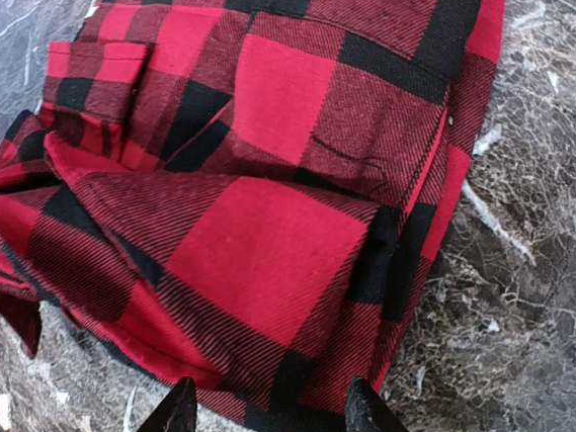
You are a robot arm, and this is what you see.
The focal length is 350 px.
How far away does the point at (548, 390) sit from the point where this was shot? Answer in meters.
around 0.090 m
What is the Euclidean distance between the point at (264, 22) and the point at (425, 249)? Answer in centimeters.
around 9.5 cm
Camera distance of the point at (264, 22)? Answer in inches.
around 4.4 in
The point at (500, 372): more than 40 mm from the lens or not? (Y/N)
Y
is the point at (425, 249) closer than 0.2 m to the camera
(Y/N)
Y
